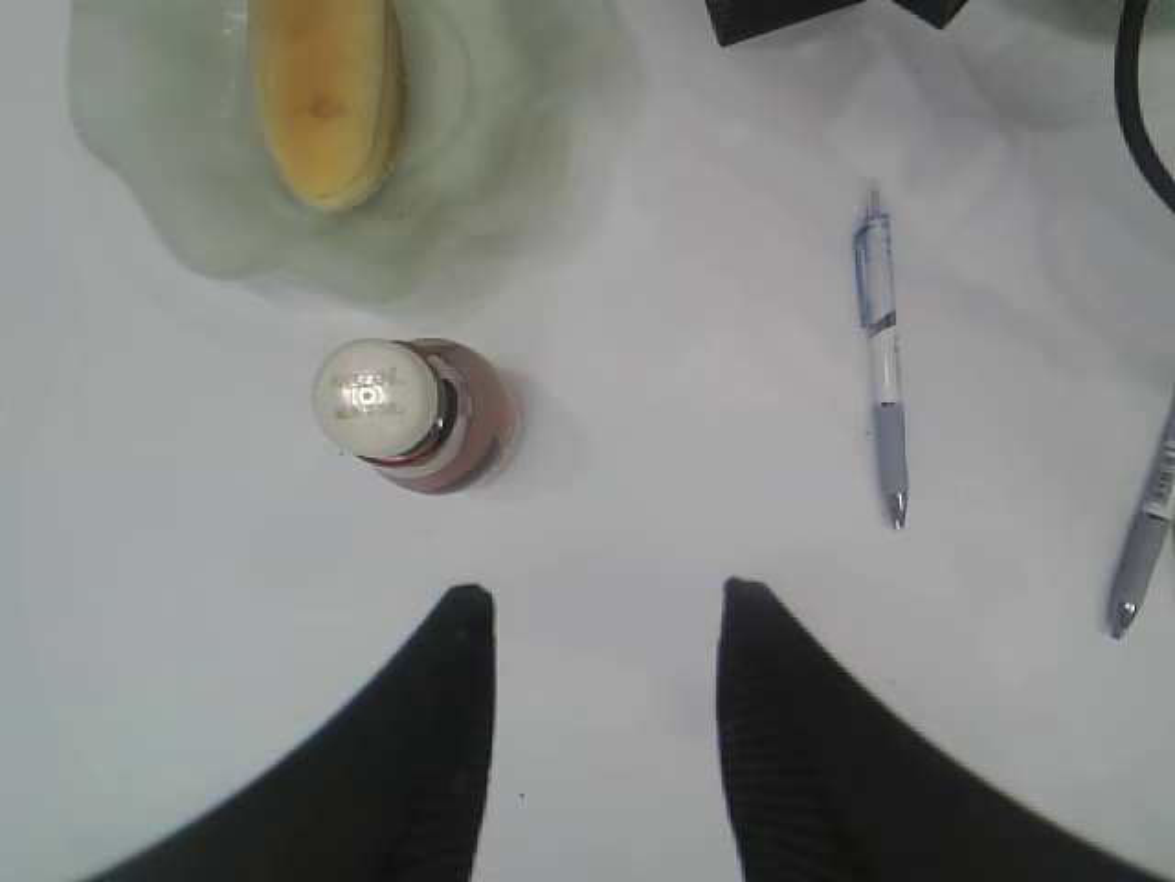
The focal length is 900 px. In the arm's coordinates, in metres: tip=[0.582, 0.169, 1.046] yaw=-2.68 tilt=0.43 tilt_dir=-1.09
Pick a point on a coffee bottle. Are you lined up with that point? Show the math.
Coffee bottle: at (414, 410)
Where the gripper would land: (601, 521)
Error right in the image: about -0.051 m
Error up in the image: about 0.039 m
Image right, in the arm's axes = (cos(yaw), sin(yaw)) = (cos(-2.68), sin(-2.68)) = (-0.895, -0.445)
Image up, in the arm's axes = (-sin(yaw), cos(yaw)) = (0.445, -0.895)
Move = error right * image right + error up * image up = -0.051 * (-0.895, -0.445) + 0.039 * (0.445, -0.895) = (0.063, -0.012) m
Target = tip + move = (0.582, 0.169) + (0.063, -0.012) = (0.645, 0.157) m
Length of the move = sqrt(0.063^2 + (-0.012)^2) = 0.064 m
Lined up (within 0.02 m)? 0.064 >= 0.02, so no
